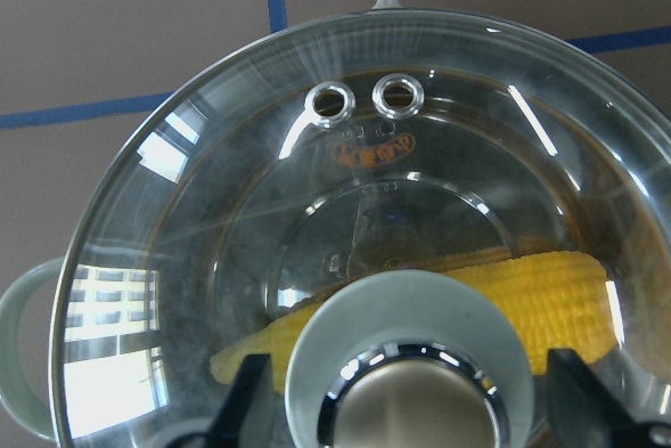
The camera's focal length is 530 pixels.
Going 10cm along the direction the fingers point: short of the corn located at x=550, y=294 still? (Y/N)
N
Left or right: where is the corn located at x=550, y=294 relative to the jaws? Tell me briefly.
It's right for the corn located at x=550, y=294.
